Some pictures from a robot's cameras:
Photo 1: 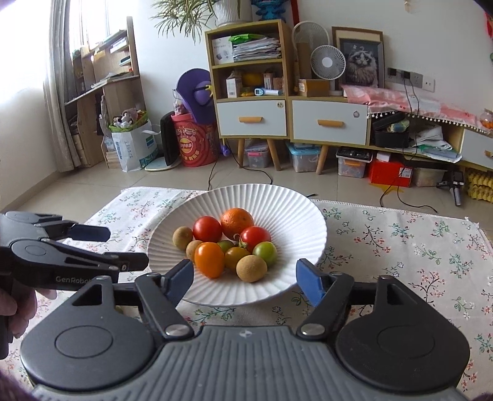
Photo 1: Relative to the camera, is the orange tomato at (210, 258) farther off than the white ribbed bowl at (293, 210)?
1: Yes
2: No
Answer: 2
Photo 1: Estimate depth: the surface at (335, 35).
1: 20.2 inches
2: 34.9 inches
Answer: 2
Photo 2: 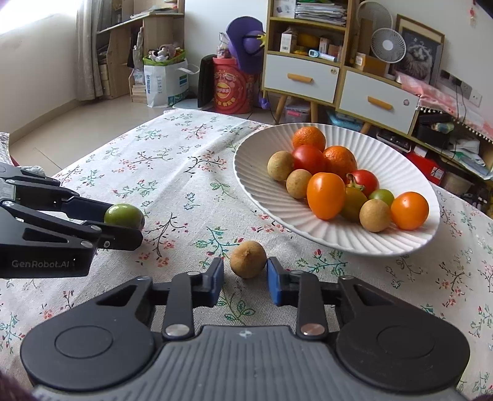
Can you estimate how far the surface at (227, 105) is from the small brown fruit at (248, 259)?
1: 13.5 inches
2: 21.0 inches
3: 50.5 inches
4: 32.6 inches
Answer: 3
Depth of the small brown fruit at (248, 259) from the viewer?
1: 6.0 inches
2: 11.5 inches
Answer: 1
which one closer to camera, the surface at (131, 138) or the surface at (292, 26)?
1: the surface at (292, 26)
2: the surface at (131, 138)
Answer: 2
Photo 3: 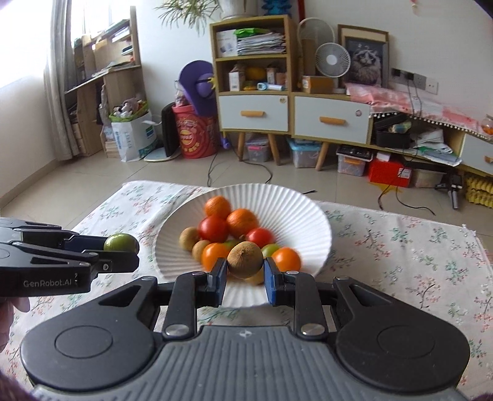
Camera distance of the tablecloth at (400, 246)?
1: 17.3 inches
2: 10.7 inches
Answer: 2
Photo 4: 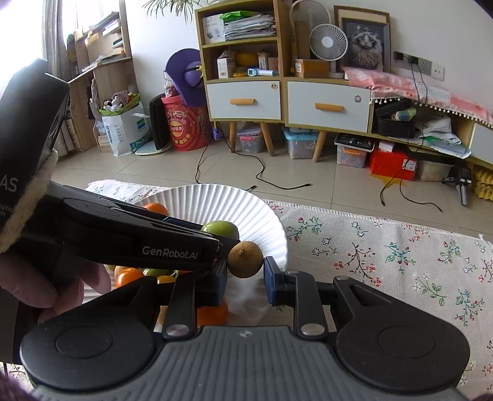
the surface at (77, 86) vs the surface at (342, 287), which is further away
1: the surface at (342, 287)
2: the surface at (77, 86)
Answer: 2
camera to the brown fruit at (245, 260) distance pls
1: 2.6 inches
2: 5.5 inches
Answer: 2
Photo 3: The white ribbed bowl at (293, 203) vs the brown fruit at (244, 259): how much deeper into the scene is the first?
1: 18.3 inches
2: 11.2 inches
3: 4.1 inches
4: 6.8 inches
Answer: 4
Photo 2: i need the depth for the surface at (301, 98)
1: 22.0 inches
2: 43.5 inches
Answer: 2
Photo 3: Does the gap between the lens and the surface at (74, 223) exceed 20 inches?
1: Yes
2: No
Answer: 1
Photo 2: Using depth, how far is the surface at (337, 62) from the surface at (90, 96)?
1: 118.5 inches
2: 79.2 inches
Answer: 2
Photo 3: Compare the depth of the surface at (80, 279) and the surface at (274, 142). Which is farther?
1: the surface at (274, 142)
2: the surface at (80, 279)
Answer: 1
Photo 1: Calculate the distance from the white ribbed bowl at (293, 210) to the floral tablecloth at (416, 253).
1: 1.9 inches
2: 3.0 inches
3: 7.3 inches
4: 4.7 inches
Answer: 3
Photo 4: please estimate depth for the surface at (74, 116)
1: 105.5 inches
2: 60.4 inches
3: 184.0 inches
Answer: 2
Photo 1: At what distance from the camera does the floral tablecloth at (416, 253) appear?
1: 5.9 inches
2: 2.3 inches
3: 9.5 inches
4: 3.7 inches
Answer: 3
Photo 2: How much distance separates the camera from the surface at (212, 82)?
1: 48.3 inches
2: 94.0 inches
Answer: 1
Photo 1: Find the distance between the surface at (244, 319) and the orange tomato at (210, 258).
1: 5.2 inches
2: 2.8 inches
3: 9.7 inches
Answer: 2
